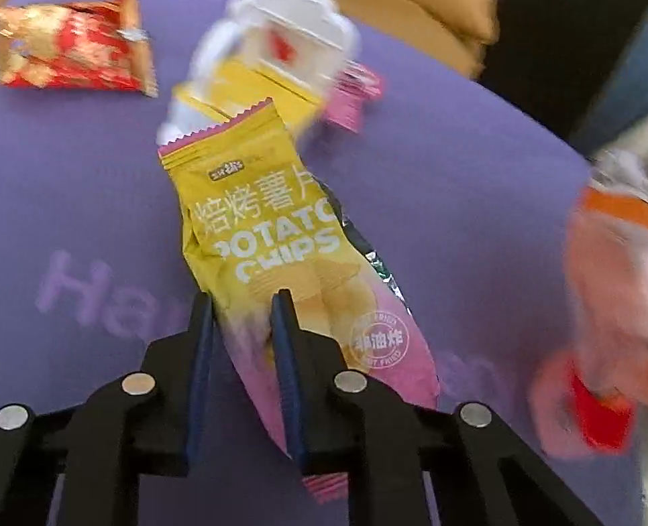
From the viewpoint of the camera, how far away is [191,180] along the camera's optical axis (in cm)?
12.2

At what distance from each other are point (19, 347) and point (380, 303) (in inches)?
4.70

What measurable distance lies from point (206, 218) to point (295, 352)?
0.053 m

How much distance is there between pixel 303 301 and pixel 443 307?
103 millimetres

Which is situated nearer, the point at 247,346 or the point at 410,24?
the point at 247,346

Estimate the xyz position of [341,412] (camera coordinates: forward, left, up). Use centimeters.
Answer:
(7.7, -0.4, -2.9)

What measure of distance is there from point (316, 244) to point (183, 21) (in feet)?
0.706

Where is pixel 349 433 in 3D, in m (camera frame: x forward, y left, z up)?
(0.072, -0.006, -0.032)

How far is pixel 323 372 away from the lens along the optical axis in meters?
0.087

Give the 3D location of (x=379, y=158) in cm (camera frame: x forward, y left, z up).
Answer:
(23.5, -3.4, 6.0)

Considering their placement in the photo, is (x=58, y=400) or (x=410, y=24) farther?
(x=410, y=24)

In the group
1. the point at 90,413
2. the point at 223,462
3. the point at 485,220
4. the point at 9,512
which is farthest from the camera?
the point at 485,220

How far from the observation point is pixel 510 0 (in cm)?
72.6

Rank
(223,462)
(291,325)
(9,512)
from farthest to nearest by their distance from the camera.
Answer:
(223,462) > (291,325) > (9,512)

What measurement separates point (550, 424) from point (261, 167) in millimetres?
189

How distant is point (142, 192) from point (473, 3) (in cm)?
53.9

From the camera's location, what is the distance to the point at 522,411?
0.183 m

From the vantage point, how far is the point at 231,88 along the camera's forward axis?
6.77 inches

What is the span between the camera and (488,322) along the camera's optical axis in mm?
203

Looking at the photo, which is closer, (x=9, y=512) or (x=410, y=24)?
(x=9, y=512)

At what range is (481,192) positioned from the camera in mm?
260

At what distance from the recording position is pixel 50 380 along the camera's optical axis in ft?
0.364

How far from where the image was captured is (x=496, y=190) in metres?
0.270
